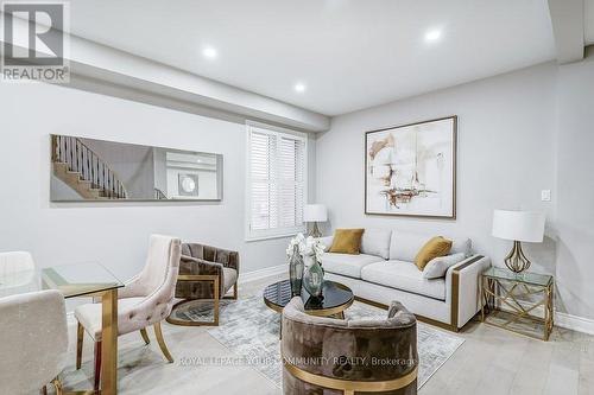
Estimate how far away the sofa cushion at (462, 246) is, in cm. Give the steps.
Endpoints: (450, 251), (472, 251)
Actual size ≈ 27.5 cm
Size in pixels = 472 - 450 = 22 px
Focal length ≈ 290 px
Distance from the camera = focal length · actual size / size in pixels = 290 · 27.5 / 22 = 362.5 cm
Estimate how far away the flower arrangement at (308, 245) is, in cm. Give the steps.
Endpoints: (288, 244), (325, 249)
Actual size ≈ 33.8 cm
Size in pixels = √((325 - 288)² + (249 - 244)²) = 37 px
Distance from the camera = focal length · actual size / size in pixels = 290 · 33.8 / 37 = 264.9 cm
